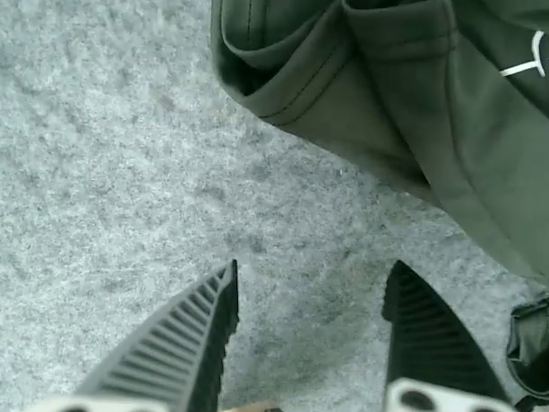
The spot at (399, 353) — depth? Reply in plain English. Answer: The spot at (399, 353) appears at a camera distance of 0.088 m.
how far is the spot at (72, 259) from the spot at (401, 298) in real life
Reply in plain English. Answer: The vector from the spot at (401, 298) to the spot at (72, 259) has a length of 0.158 m.
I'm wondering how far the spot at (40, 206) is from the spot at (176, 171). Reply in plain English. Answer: distance from the spot at (176, 171) to the spot at (40, 206) is roughly 0.066 m
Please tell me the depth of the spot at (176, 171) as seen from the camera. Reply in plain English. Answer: Along the camera's viewing axis, the spot at (176, 171) is 0.180 m out.
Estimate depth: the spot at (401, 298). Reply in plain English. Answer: The spot at (401, 298) appears at a camera distance of 0.108 m.
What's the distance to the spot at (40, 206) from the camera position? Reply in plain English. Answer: Seen from the camera, the spot at (40, 206) lies at a depth of 0.186 m.
